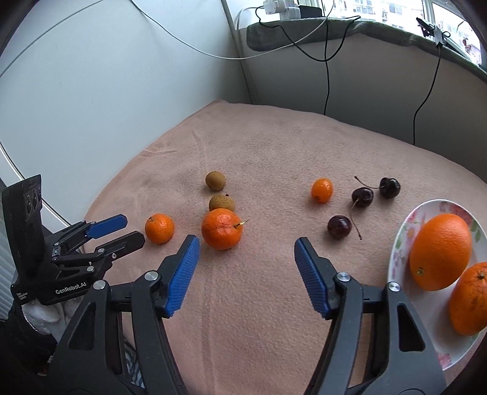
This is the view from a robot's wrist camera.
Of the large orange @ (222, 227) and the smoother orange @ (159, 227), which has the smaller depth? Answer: The large orange is closer to the camera.
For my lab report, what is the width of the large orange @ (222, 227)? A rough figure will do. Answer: My estimate is 4 cm.
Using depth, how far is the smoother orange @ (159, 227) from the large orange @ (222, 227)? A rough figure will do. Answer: Roughly 8 cm.
